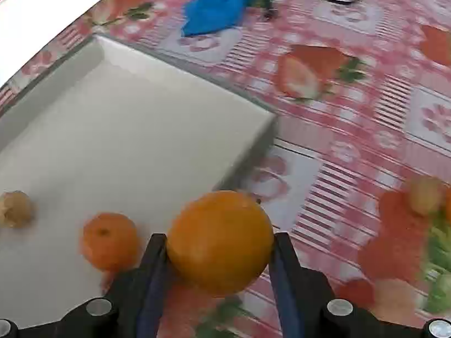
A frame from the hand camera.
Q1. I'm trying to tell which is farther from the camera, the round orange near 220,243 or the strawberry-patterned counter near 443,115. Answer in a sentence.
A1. Between the strawberry-patterned counter near 443,115 and the round orange near 220,243, the one that lies farther from the camera is the strawberry-patterned counter.

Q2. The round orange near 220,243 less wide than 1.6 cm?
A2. No

